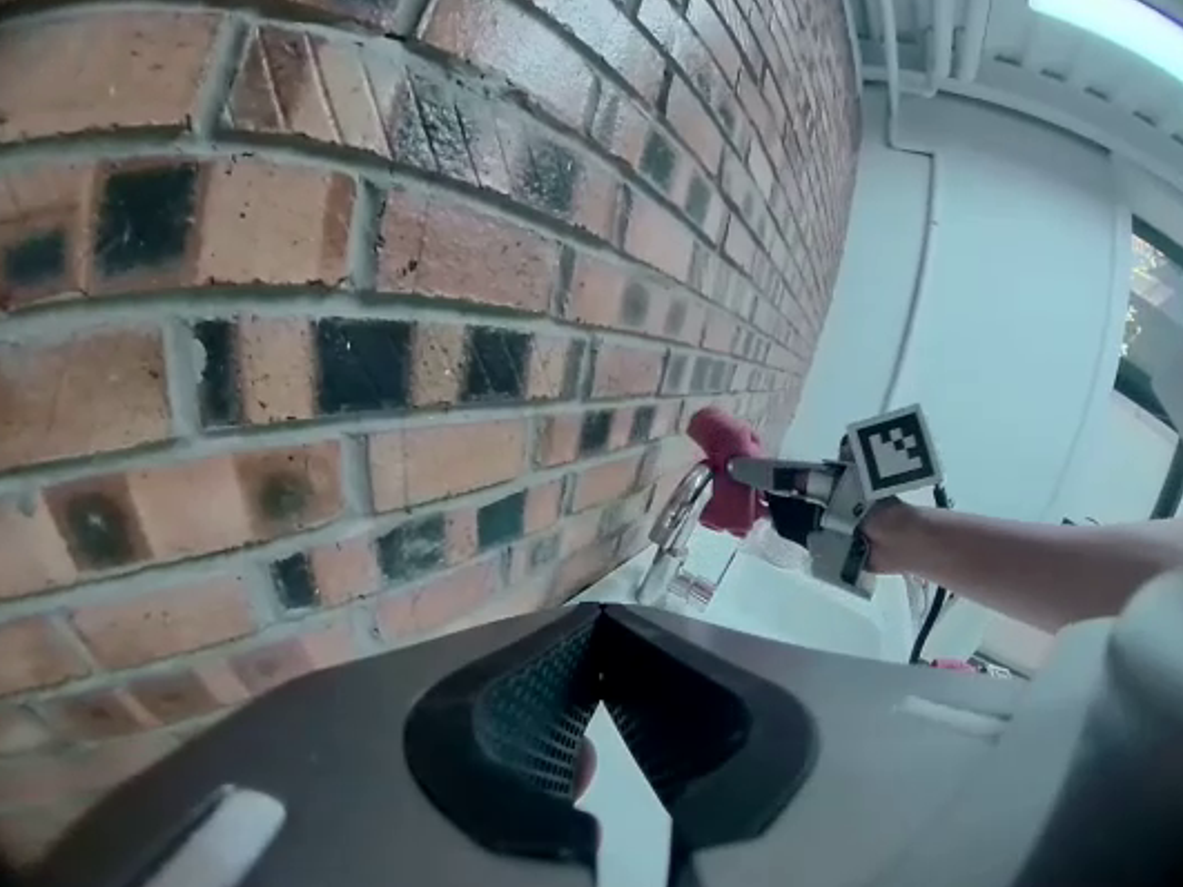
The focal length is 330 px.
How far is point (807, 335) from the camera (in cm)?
101.1
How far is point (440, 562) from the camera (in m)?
0.22
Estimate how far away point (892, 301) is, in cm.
108.6
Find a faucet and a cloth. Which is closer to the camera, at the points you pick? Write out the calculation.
Faucet: at (676, 520), depth ≈ 29.7 cm
Cloth: at (731, 511), depth ≈ 32.9 cm
Compare the depths: 29.7 < 32.9
Closer to the camera: faucet
